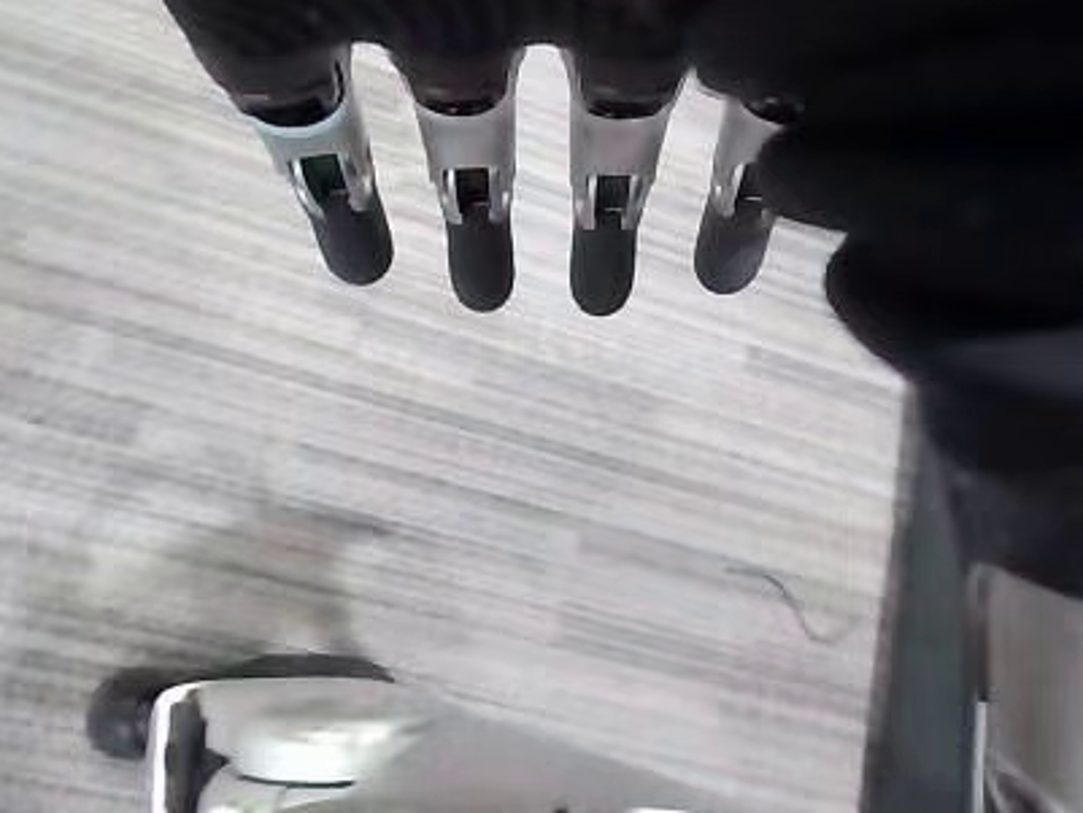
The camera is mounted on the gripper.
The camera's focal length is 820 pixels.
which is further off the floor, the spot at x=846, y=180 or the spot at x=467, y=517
the spot at x=846, y=180
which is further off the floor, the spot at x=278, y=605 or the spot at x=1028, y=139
the spot at x=1028, y=139
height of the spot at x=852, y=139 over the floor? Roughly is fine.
about 22 inches
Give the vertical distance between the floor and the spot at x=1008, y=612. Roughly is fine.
about 22 inches
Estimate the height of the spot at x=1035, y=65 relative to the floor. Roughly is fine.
about 23 inches
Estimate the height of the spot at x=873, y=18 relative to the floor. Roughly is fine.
about 23 inches
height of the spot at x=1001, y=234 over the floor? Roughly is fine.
about 23 inches
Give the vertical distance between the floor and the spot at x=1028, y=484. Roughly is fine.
about 22 inches
